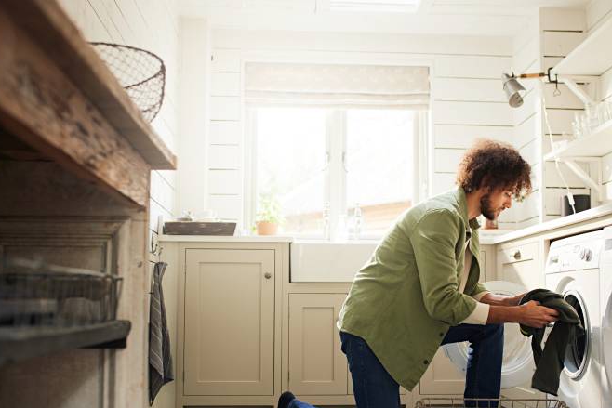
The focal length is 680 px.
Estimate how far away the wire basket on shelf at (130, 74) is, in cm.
161.7
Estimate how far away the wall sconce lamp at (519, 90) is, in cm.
344.3
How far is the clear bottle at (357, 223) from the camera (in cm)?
417.2
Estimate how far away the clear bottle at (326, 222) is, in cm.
423.4
